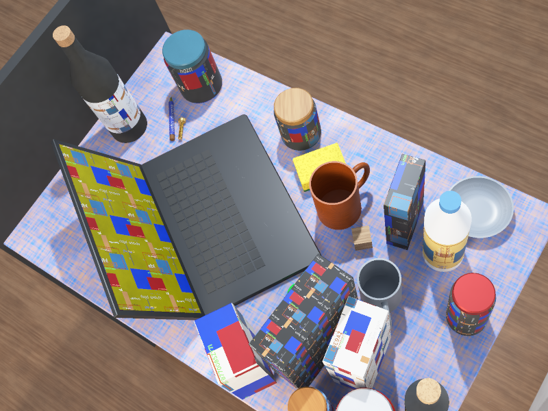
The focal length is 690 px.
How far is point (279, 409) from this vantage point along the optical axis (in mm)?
1118

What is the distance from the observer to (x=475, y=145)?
222.4 centimetres

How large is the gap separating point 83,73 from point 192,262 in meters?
0.375

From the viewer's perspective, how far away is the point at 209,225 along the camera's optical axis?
1.256 metres

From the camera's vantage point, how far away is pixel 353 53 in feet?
8.022

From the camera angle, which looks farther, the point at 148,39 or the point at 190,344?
the point at 148,39

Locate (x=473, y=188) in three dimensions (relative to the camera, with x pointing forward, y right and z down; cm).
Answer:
(120.0, 34.5, -3.0)

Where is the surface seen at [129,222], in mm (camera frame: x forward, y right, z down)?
(1186, -246, 29)

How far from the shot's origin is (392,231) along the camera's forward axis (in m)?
1.132

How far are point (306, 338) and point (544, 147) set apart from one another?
1.518 m

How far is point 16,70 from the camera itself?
1164mm

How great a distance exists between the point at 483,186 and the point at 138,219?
0.600 m

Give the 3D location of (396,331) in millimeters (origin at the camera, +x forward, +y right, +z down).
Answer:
(1135, 200, 206)

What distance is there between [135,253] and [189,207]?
0.169m

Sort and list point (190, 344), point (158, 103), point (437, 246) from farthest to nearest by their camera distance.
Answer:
point (158, 103)
point (190, 344)
point (437, 246)

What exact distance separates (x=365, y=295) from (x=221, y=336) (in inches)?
9.21

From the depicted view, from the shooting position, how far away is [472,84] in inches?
91.10

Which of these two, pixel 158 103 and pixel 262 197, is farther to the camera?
pixel 158 103

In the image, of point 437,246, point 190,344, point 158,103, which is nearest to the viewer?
point 437,246

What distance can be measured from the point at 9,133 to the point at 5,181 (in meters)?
0.097

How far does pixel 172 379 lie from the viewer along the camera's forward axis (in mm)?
2093

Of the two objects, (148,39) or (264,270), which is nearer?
(264,270)

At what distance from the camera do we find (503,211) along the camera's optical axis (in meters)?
1.174
